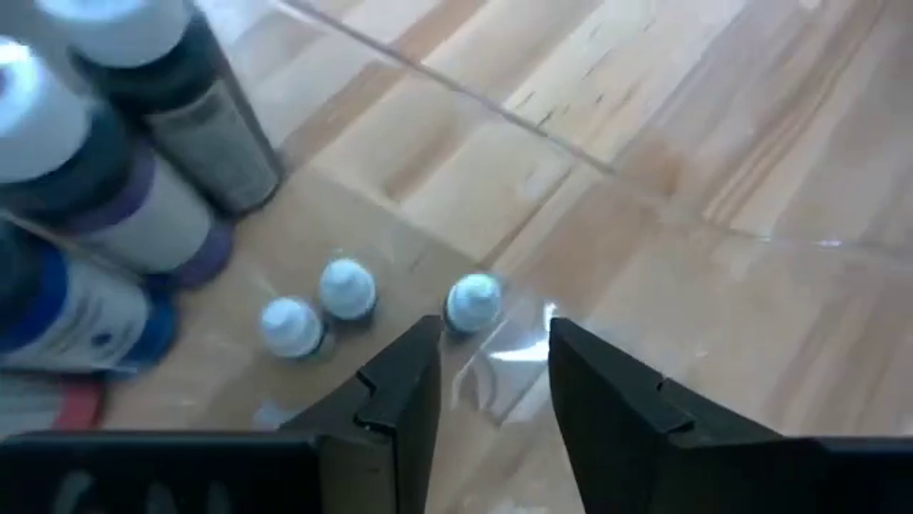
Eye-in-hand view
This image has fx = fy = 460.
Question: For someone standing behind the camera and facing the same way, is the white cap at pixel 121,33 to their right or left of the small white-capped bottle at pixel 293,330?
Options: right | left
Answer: left

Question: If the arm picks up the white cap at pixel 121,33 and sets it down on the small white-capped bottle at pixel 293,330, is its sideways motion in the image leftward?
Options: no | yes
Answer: no

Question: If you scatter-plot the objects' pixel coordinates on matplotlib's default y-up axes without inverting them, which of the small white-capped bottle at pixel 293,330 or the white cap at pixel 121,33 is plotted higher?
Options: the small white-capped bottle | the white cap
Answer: the small white-capped bottle

